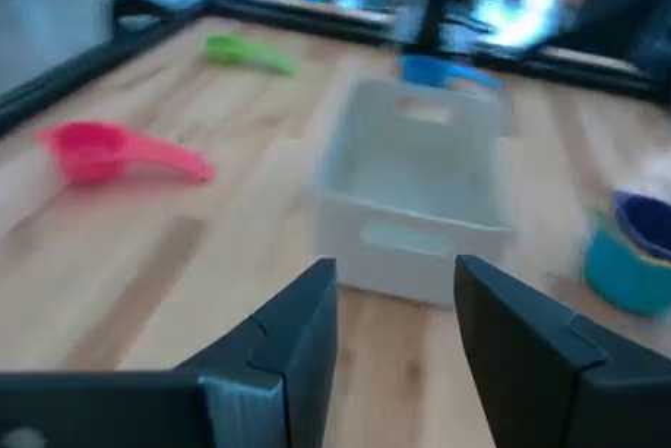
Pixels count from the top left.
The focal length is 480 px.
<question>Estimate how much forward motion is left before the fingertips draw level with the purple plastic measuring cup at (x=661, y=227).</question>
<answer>25.3 centimeters</answer>
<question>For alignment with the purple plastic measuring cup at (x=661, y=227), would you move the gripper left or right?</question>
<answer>Right</answer>
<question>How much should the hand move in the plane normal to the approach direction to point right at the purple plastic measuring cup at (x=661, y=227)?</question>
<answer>Right 24.0 centimeters / down 9.9 centimeters</answer>
